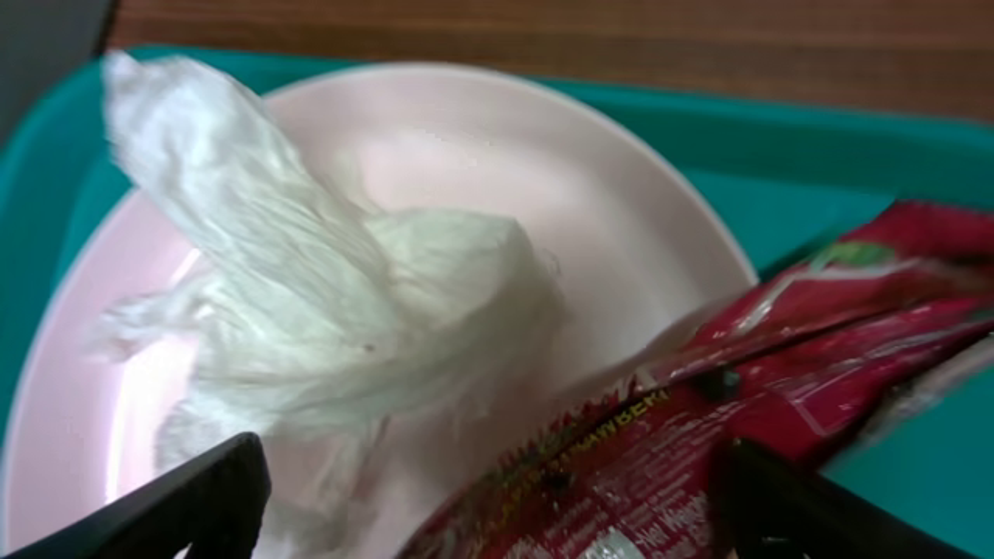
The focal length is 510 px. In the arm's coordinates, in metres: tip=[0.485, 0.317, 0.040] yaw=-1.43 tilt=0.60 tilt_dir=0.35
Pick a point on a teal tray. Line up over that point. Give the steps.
Teal tray: pixel (799, 170)
Going straight down, the gripper lands at: (510, 434)
Gap right in the image ≈ 0.074 m
Gap up in the image ≈ 0.068 m
Image right, in the arm's axes = (cos(yaw), sin(yaw)) = (cos(-1.43), sin(-1.43)) = (0.140, -0.990)
Image up, in the arm's axes = (-sin(yaw), cos(yaw)) = (0.990, 0.140)
Move = gap right × image right + gap up × image up = 0.074 × (0.140, -0.990) + 0.068 × (0.990, 0.140) = (0.078, -0.064) m
Goal = tip + move = (0.485, 0.317) + (0.078, -0.064) = (0.563, 0.253) m
Length of the move = √(0.078² + (-0.064)²) = 0.101 m
Already lined up (within 0.02 m)? 0.101 ≥ 0.02, so no
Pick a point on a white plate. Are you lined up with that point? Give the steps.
White plate: pixel (471, 140)
Going straight down, the gripper lands at: (510, 434)
Gap right in the image ≈ -0.010 m
Gap up in the image ≈ 0.076 m
Image right, in the arm's axes = (cos(yaw), sin(yaw)) = (cos(-1.43), sin(-1.43)) = (0.140, -0.990)
Image up, in the arm's axes = (-sin(yaw), cos(yaw)) = (0.990, 0.140)
Move = gap right × image right + gap up × image up = -0.010 × (0.140, -0.990) + 0.076 × (0.990, 0.140) = (0.074, 0.021) m
Goal = tip + move = (0.485, 0.317) + (0.074, 0.021) = (0.559, 0.338) m
Length of the move = √(0.074² + 0.021²) = 0.077 m
Lined up (within 0.02 m)? 0.077 ≥ 0.02, so no
